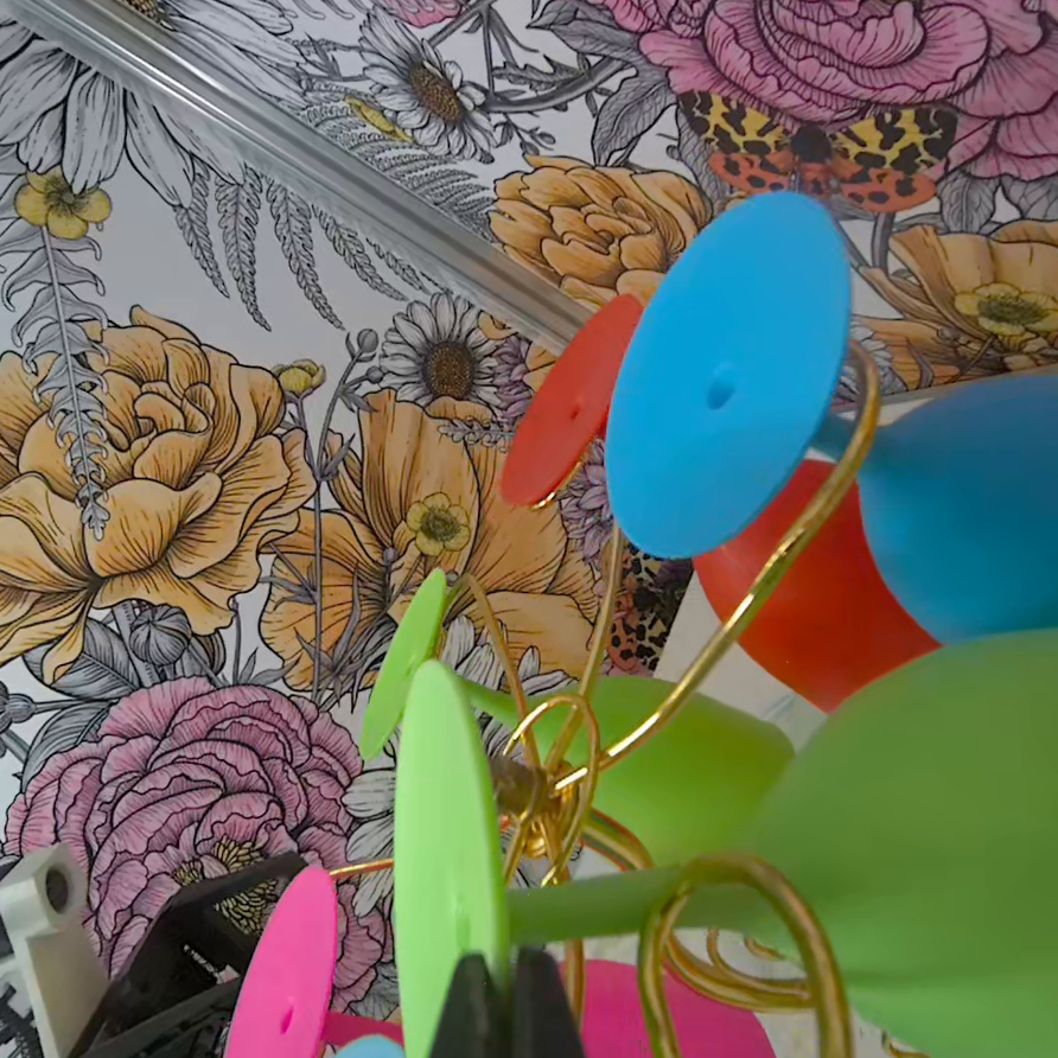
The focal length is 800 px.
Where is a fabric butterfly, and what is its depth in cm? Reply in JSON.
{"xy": [872, 160], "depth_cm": 46.7}
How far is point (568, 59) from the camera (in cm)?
50.4
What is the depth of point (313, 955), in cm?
25.7
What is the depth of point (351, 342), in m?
0.771
